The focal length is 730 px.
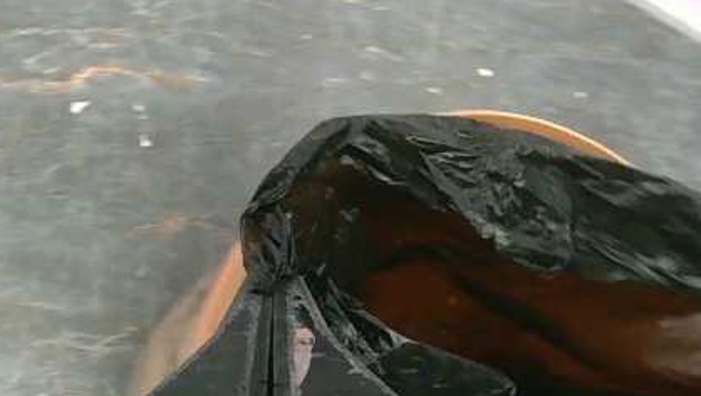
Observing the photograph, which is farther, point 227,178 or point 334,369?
point 227,178

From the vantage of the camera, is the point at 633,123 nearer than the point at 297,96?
No

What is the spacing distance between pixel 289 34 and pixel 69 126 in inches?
6.90

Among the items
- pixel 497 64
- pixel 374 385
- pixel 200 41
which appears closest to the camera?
pixel 374 385

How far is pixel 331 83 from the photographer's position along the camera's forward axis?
0.536 metres

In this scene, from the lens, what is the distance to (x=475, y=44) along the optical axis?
0.607 m

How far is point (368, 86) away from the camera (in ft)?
1.802

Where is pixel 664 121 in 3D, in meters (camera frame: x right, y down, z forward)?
(0.282, -0.069, 0.681)

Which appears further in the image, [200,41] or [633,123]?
[633,123]

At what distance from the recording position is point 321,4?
21.65 inches

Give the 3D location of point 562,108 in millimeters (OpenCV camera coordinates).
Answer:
(177, -76, 630)

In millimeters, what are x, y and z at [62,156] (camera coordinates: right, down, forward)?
(-179, -26, 436)

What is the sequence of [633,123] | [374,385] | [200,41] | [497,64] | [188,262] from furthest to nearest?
1. [633,123]
2. [497,64]
3. [200,41]
4. [188,262]
5. [374,385]

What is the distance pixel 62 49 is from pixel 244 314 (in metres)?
0.394

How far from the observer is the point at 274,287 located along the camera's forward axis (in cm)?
13.4

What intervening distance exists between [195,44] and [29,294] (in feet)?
0.661

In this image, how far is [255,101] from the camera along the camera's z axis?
0.505 metres

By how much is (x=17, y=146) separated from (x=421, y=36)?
1.045ft

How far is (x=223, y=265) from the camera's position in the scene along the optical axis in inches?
18.04

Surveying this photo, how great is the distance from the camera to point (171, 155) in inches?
18.41

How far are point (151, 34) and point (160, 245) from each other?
0.480ft

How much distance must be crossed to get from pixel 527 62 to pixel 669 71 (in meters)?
0.166

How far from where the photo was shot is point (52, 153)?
43.4cm
